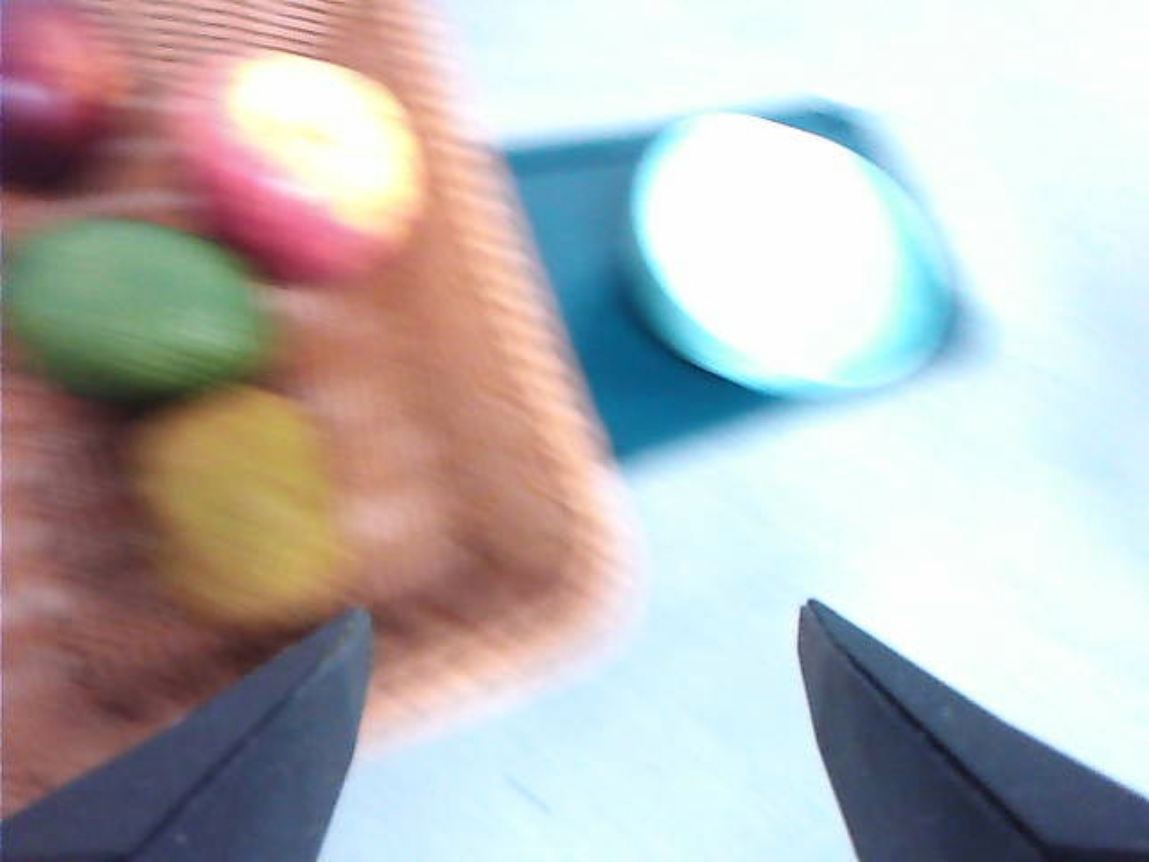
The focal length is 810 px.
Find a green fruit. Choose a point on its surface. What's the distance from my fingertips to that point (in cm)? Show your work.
Where the fingertips would meet: pixel (594, 628), depth ≈ 12.3 cm
Green fruit: pixel (133, 307), depth ≈ 23.6 cm
Ahead = object depth - fingertip depth = 23.6 - 12.3 = 11.3 cm
Right of the fingertips ≈ -13.1 cm
Down from the fingertips ≈ -6.5 cm
Total distance = sqrt(ahead^2 + right^2 + down^2) = sqrt(11.3^2 + (-13.1)^2 + (-6.5)^2) = 18.5 cm
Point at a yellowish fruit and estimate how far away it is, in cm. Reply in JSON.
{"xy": [243, 505], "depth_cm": 23.0}
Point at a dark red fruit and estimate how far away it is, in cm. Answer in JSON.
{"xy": [47, 88], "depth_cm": 24.8}
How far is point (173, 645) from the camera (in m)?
0.254
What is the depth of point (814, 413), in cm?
38.1
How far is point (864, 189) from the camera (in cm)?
38.4
